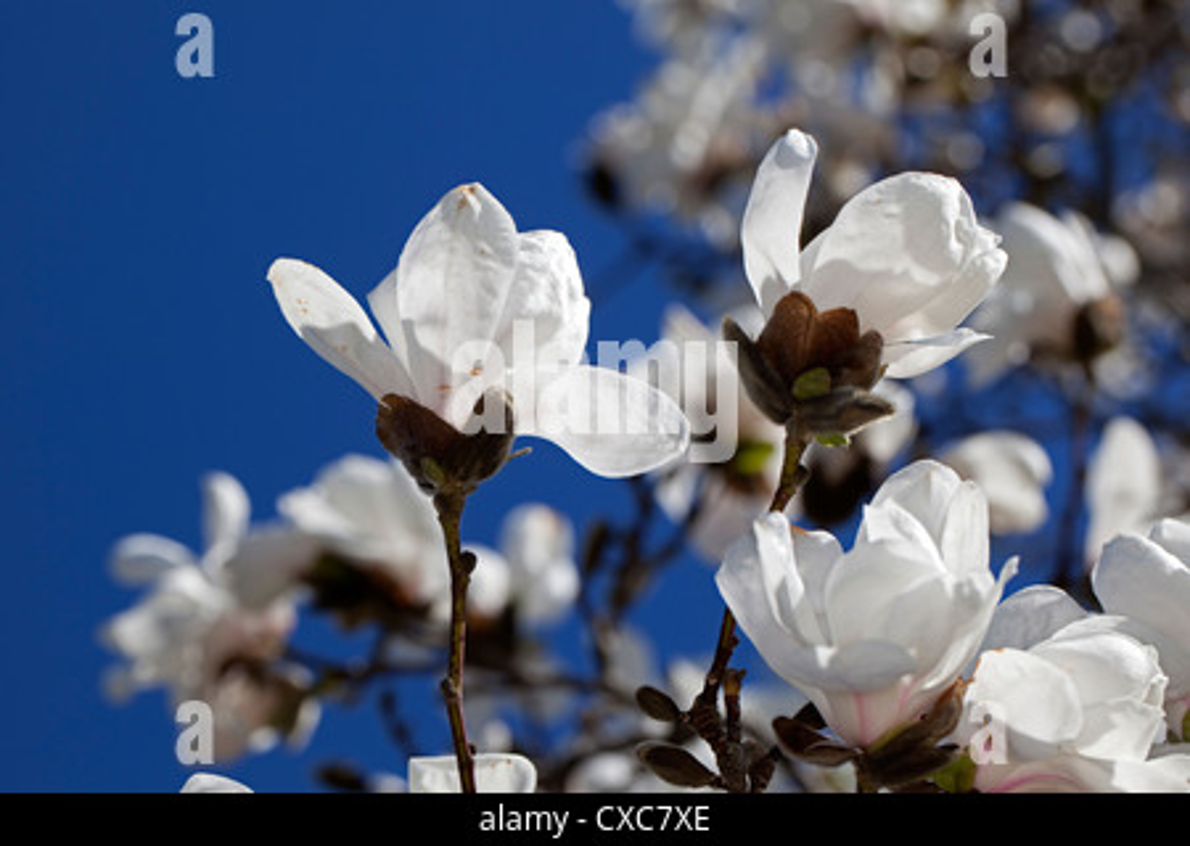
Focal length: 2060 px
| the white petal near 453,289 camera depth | 41.5cm |
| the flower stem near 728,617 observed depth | 42.2cm |
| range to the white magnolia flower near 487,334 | 42.0cm |
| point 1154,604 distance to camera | 40.8cm |
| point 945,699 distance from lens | 39.2cm |
